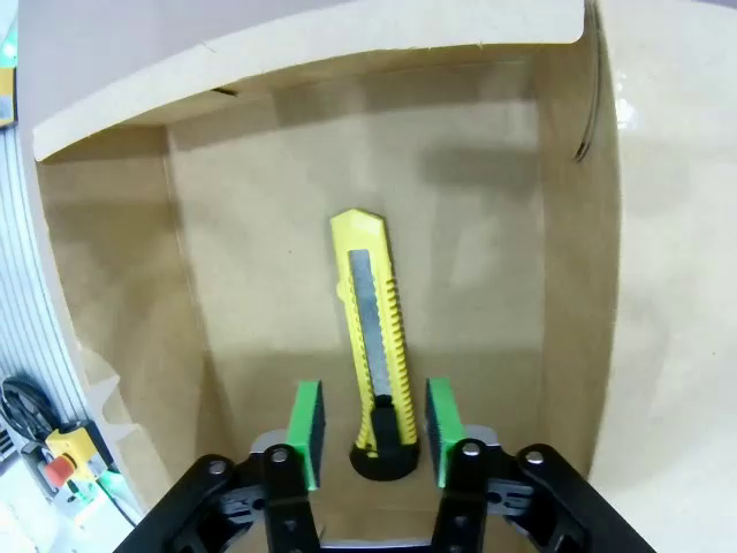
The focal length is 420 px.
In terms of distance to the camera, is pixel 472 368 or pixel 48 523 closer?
pixel 472 368

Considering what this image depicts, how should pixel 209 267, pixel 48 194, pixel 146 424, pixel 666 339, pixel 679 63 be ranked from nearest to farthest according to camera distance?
pixel 679 63 < pixel 666 339 < pixel 48 194 < pixel 146 424 < pixel 209 267

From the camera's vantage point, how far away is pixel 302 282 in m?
0.201

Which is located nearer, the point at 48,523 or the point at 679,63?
the point at 679,63

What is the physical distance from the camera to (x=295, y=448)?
0.109 m

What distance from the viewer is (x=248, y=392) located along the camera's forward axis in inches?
8.98

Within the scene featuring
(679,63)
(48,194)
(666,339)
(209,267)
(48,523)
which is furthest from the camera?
(48,523)

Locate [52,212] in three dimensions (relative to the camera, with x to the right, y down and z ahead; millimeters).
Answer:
(-120, -28, 125)

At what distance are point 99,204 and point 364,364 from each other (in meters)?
0.141

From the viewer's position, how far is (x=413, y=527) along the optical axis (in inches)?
8.48

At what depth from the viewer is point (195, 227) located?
203mm

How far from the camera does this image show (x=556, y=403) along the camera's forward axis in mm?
156

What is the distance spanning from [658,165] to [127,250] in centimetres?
19.5

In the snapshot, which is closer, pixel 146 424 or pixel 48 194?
pixel 48 194

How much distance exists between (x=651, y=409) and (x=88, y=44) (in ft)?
1.060

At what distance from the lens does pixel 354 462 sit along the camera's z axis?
0.224 metres

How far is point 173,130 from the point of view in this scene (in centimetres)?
18.7

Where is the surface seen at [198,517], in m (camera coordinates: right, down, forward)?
(-0.041, 0.056, 0.084)

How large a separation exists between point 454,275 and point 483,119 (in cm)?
6.9

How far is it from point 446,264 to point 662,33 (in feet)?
0.430

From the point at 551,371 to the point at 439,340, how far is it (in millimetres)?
54

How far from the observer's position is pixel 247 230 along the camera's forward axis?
0.651 feet

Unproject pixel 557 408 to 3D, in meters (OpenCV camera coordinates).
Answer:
(0.077, 0.050, 0.154)
